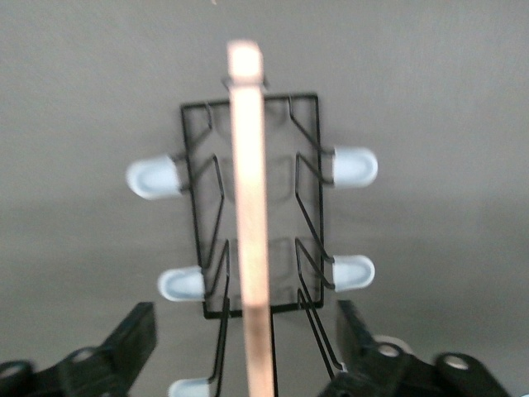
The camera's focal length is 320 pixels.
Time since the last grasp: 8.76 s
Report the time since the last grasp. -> 8.76 s
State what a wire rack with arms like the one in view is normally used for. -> It is normally used to hold or hang items such as mugs or other household things.
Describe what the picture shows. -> A black wire rack with pale-tipped arms and a light wooden bar stands on a plain grey surface, with black gripper fingers at the bottom edge.
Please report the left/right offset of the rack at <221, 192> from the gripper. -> left 3.6 centimetres
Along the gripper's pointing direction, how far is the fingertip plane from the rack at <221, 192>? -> approximately 16.6 centimetres
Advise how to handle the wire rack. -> Grip it firmly and avoid bending the wires.
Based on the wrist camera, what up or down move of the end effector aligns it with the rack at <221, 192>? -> up 5.8 centimetres
